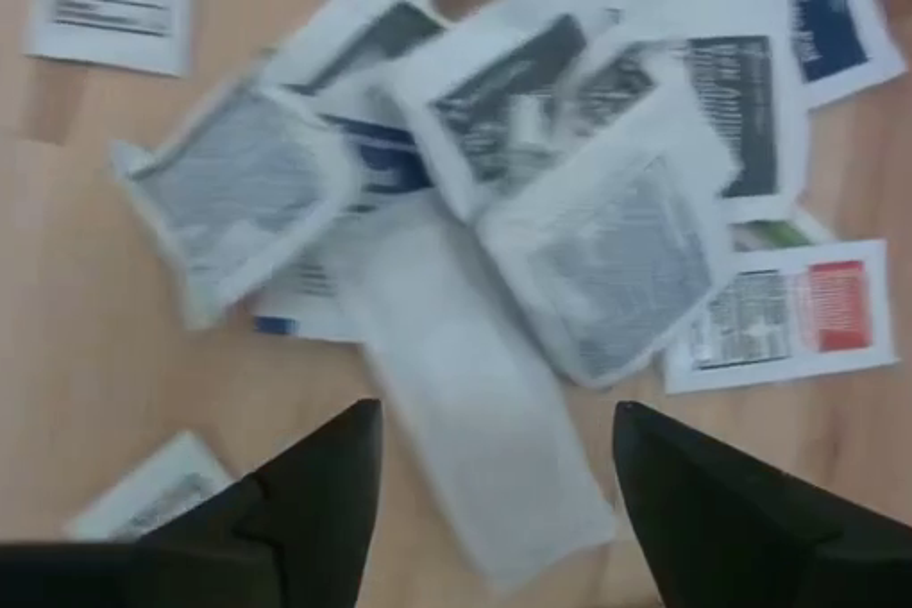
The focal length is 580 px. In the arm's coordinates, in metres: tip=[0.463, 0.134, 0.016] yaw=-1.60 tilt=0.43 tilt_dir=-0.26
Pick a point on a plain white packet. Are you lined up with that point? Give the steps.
Plain white packet: at (469, 383)
Spot straight below the gripper: (483, 412)
Gap right in the image ≈ -0.003 m
Gap up in the image ≈ 0.006 m
Image right, in the arm's axes = (cos(yaw), sin(yaw)) = (cos(-1.60), sin(-1.60)) = (-0.029, -1.000)
Image up, in the arm's axes = (-sin(yaw), cos(yaw)) = (1.000, -0.029)
Move = gap right × image right + gap up × image up = -0.003 × (-0.029, -1.000) + 0.006 × (1.000, -0.029) = (0.006, 0.003) m
Target = tip + move = (0.463, 0.134) + (0.006, 0.003) = (0.469, 0.137) m
Length of the move = √(0.006² + 0.003²) = 0.007 m
Lined up (within 0.02 m)? 0.007 < 0.02, so yes
